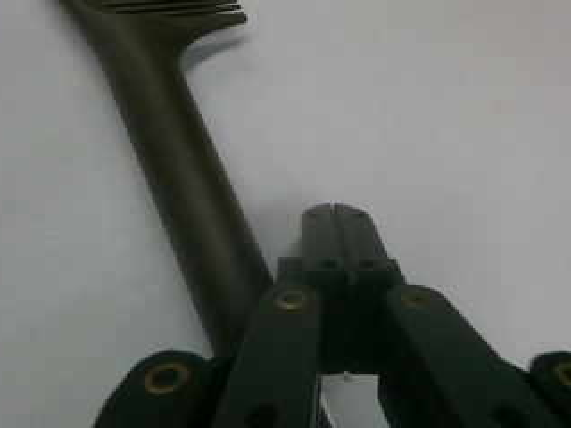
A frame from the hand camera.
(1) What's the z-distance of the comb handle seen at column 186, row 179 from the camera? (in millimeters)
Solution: 91 millimeters
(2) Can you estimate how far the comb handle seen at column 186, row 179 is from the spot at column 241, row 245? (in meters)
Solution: 0.022 meters
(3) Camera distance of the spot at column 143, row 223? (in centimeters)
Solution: 10.1 centimeters
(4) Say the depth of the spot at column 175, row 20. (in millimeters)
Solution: 96 millimeters
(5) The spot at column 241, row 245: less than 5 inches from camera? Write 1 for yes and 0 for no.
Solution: 1
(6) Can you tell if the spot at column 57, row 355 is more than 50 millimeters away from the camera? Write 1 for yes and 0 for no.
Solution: 1
